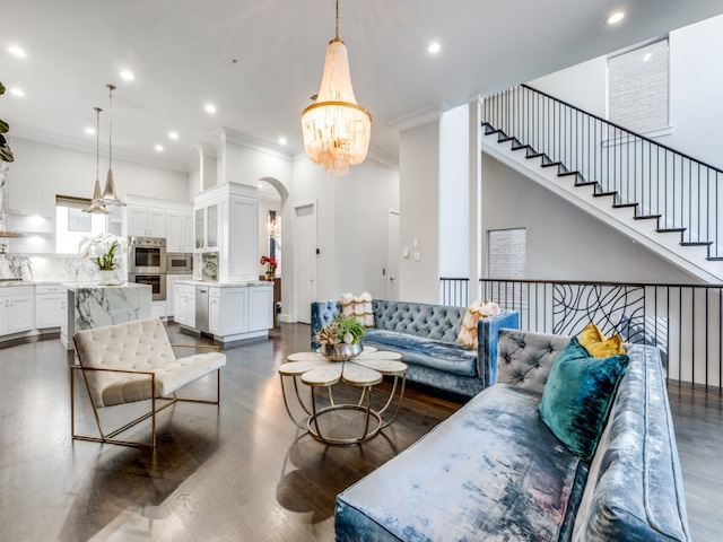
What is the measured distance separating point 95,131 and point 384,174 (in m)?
5.42

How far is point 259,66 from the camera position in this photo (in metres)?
4.07

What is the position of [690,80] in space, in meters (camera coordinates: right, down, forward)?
(4.91, -2.84, 5.05)

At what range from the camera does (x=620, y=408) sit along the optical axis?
1092 millimetres

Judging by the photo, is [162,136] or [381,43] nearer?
[381,43]

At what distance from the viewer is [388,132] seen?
5984 mm

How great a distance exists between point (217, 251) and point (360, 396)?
401 cm

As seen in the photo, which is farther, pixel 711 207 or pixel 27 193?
pixel 27 193

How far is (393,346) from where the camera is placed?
142 inches

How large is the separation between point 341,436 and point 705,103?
22.2ft

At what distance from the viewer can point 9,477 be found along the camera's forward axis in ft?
6.51

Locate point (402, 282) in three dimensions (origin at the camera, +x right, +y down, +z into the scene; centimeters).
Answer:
(66, 19, 543)

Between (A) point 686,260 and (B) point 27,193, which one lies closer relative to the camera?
(A) point 686,260

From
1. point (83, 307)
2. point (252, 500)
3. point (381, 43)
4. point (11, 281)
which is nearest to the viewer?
point (252, 500)

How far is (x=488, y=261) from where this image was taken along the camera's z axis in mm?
7027

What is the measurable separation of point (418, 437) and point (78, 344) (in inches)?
100

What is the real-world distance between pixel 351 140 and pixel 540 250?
4.94 m

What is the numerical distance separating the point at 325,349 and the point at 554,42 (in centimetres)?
393

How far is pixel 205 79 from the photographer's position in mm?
4375

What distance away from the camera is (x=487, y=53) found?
3785 millimetres

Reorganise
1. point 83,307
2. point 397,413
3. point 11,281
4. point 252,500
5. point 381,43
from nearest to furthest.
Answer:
point 252,500 < point 397,413 < point 381,43 < point 83,307 < point 11,281

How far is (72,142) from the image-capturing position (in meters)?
6.43

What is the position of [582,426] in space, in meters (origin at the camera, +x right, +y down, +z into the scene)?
(0.93, 0.66, 1.43)
